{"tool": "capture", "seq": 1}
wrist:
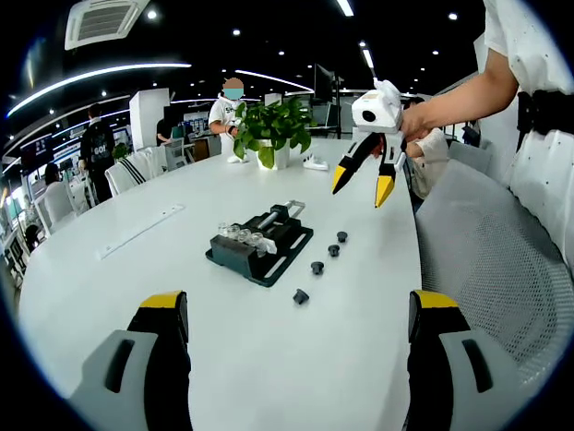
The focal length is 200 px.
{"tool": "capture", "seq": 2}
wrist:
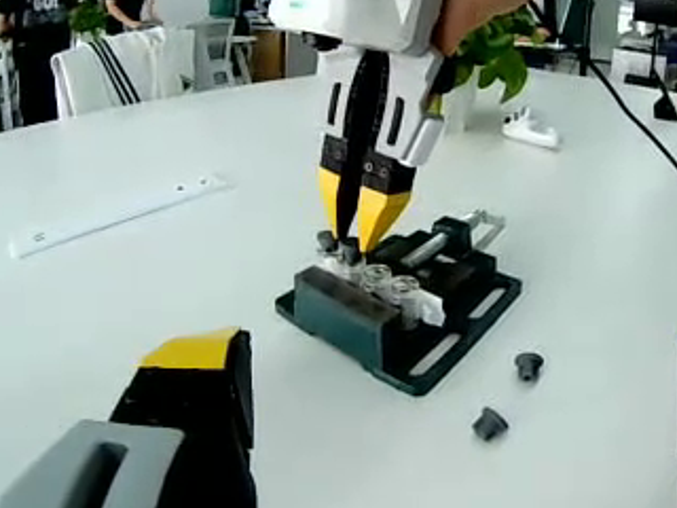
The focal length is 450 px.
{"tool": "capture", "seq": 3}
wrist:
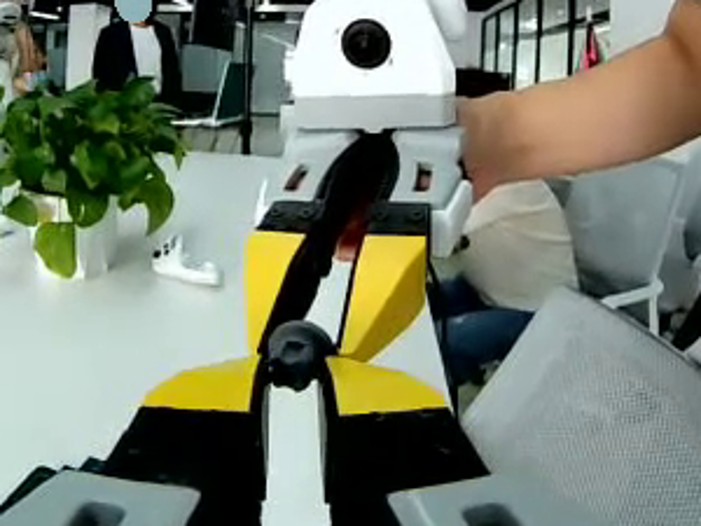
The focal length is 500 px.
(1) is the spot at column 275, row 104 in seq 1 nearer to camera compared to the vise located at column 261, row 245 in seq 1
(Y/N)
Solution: N
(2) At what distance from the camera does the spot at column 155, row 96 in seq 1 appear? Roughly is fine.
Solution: About 3.84 metres.
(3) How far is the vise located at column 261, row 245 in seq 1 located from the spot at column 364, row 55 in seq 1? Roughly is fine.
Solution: Just about 4.59 metres.
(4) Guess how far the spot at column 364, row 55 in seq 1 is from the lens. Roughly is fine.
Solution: About 2.84 metres.
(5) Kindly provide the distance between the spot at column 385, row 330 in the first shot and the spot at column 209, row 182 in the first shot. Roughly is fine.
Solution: I get 0.74 metres.
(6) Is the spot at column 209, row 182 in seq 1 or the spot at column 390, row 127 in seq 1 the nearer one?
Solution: The spot at column 390, row 127 in seq 1 is closer to the camera.
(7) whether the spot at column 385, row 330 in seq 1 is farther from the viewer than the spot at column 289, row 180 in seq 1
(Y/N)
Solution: N
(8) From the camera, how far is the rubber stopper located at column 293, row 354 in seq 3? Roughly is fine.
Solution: Around 0.13 metres.
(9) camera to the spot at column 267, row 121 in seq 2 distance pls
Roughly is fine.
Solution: Looks like 0.85 metres.
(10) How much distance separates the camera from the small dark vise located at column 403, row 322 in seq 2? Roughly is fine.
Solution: 0.28 metres.
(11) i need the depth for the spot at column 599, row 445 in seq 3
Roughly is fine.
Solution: The spot at column 599, row 445 in seq 3 sits about 0.31 metres away.
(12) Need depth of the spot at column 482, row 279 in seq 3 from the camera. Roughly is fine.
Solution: The depth is 1.22 metres.
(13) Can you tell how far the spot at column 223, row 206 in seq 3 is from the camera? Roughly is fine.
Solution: 1.13 metres or so.
